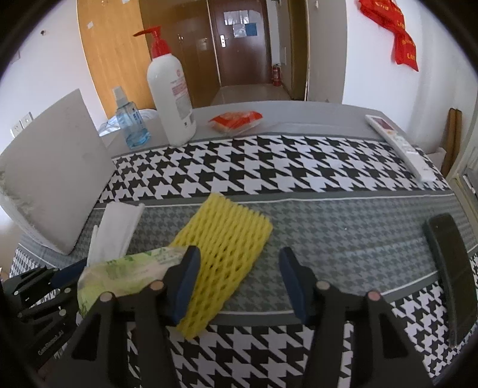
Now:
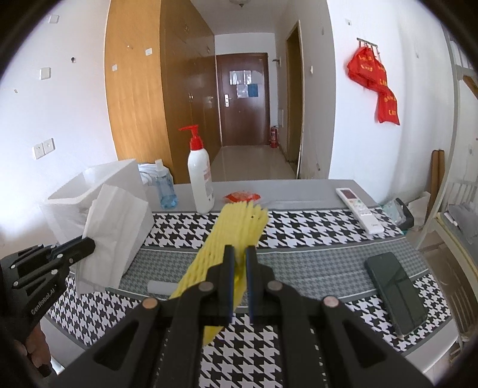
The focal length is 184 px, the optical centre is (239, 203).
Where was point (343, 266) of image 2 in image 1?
[398, 230]
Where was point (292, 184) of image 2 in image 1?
[306, 107]
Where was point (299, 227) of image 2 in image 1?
[325, 159]
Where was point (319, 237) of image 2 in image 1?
[357, 177]
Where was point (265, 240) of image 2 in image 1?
[272, 179]
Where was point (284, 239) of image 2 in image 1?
[304, 177]
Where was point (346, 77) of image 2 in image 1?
[358, 12]
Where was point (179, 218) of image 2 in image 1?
[147, 157]
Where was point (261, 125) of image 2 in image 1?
[262, 64]
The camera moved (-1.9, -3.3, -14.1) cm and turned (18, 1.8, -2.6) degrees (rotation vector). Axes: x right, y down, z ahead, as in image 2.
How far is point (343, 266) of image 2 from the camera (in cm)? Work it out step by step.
Match in image 1: (398, 230)
Lens distortion: too large to triangulate
Depth by eye ≈ 26.4 cm
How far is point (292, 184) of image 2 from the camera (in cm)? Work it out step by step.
Match in image 1: (306, 107)
Lens distortion: too large to triangulate
Depth by eye ≈ 52.8 cm
